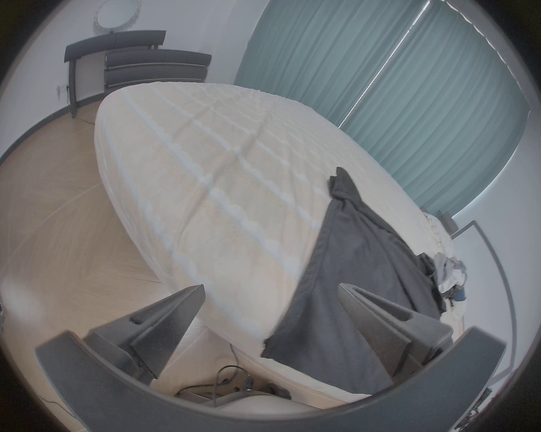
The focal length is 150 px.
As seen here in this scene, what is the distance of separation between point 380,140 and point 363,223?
60.91 inches

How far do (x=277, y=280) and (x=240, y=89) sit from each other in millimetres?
724

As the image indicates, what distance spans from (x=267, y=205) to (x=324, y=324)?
0.150 meters

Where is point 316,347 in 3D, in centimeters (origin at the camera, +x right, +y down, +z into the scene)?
(4.5, 12.6, 10.7)

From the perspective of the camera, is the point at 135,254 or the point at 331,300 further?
the point at 135,254

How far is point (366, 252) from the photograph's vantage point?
214 millimetres

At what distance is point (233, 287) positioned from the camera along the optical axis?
0.397 feet

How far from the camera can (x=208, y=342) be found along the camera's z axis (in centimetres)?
35.1

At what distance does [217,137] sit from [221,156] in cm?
5.5

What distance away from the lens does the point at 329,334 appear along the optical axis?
0.118 meters

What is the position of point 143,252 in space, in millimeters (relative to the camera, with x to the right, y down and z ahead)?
(-222, 63, 205)

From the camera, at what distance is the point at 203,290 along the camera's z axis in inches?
3.79

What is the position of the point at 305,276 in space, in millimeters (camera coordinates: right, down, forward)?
(39, 64, 149)

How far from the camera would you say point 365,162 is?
26.54 inches

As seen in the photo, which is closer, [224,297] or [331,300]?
[224,297]

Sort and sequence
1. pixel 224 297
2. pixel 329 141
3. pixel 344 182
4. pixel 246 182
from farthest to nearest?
1. pixel 329 141
2. pixel 344 182
3. pixel 246 182
4. pixel 224 297

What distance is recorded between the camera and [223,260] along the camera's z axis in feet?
0.420

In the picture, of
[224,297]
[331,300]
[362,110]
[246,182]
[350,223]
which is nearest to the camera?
[224,297]

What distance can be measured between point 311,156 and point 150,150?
330 millimetres

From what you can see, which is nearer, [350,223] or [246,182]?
[246,182]

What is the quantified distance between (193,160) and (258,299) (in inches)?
7.12

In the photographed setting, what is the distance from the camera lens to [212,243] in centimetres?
13.1

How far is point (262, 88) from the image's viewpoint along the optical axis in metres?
1.546
